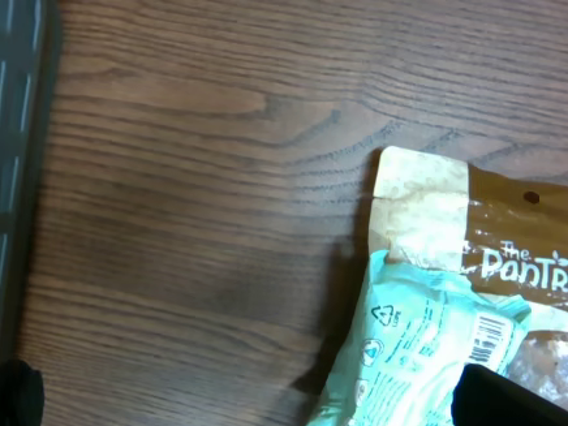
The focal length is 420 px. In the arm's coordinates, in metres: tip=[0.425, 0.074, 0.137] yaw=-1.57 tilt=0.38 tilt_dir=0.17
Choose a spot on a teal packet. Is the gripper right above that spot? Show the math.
Teal packet: pixel (426, 330)
Going straight down, the gripper lands at: (254, 274)
Gap right in the image: about 0.076 m
Gap up in the image: about -0.013 m
Image right, in the arm's axes = (cos(yaw), sin(yaw)) = (cos(-1.57), sin(-1.57)) = (0.001, -1.000)
Image up, in the arm's axes = (-sin(yaw), cos(yaw)) = (1.000, 0.001)
Move = gap right * image right + gap up * image up = 0.076 * (0.001, -1.000) + (-0.013) * (1.000, 0.001) = (-0.013, -0.076) m
Target = tip + move = (0.425, 0.074) + (-0.013, -0.076) = (0.412, -0.002) m
Length of the move = sqrt((-0.013)^2 + (-0.076)^2) = 0.077 m
Lined up (within 0.02 m)? 0.077 >= 0.02, so no
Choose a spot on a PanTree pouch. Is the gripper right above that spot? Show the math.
PanTree pouch: pixel (547, 242)
Going straight down, the gripper lands at: (254, 274)
Gap right in the image: about 0.138 m
Gap up in the image: about 0.023 m
Image right, in the arm's axes = (cos(yaw), sin(yaw)) = (cos(-1.57), sin(-1.57)) = (0.001, -1.000)
Image up, in the arm's axes = (-sin(yaw), cos(yaw)) = (1.000, 0.001)
Move = gap right * image right + gap up * image up = 0.138 * (0.001, -1.000) + 0.023 * (1.000, 0.001) = (0.023, -0.138) m
Target = tip + move = (0.425, 0.074) + (0.023, -0.138) = (0.448, -0.064) m
Length of the move = sqrt(0.023^2 + (-0.138)^2) = 0.140 m
Lined up (within 0.02 m)? 0.140 >= 0.02, so no
